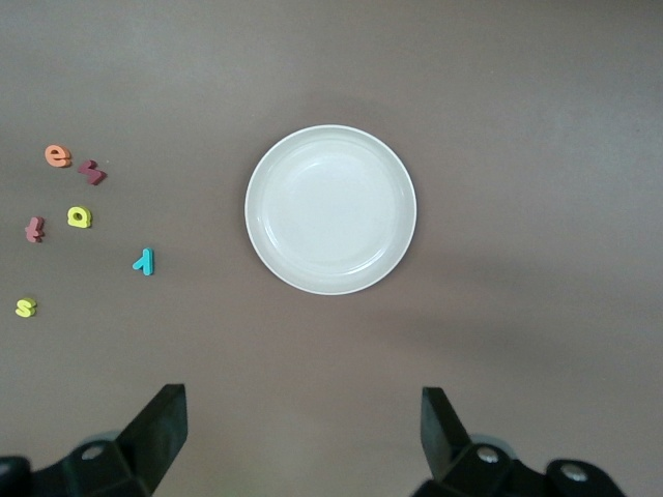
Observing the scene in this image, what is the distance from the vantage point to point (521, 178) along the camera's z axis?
468mm

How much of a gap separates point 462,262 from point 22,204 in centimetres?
55.8

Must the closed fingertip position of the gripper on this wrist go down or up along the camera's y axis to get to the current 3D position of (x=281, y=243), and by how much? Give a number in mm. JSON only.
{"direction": "up", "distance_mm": 67}

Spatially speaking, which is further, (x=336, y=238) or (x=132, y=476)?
(x=336, y=238)

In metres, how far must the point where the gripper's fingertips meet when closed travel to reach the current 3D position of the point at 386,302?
0.356

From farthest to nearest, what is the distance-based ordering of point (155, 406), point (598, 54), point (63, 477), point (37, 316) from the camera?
point (37, 316) > point (598, 54) > point (155, 406) > point (63, 477)

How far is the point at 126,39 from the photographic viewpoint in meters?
0.449

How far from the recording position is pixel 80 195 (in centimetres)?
49.5

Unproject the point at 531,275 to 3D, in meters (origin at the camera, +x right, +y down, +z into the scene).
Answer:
(0.245, 0.032, 0.494)

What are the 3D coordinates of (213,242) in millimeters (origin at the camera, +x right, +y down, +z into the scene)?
(-151, -9, 504)

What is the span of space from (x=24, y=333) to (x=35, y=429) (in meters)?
0.153

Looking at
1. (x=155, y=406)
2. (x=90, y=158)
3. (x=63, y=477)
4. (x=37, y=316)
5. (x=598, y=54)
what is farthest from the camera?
(x=37, y=316)

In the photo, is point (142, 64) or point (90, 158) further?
point (90, 158)

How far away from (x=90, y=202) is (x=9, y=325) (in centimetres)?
22.1

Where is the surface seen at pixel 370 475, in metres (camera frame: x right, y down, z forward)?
(0.052, 0.325, 0.573)

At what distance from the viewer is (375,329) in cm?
52.1

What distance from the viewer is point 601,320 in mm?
503

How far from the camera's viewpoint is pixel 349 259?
496 millimetres

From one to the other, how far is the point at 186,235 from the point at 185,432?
15.09 inches

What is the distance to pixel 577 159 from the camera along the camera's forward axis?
46.0 cm

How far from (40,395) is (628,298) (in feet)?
2.643

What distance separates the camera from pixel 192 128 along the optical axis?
1.542 feet

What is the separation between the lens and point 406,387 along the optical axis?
1.763 ft

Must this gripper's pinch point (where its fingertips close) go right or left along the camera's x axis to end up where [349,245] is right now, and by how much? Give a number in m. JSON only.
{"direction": "right", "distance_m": 0.030}

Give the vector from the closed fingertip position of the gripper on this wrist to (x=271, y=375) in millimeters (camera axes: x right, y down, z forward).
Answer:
(-74, 111, 381)

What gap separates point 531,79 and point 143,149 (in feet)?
1.494

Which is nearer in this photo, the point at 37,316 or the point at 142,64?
the point at 142,64
